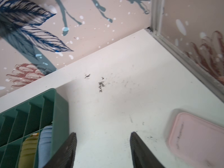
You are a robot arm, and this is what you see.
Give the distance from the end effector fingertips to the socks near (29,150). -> 278 millimeters
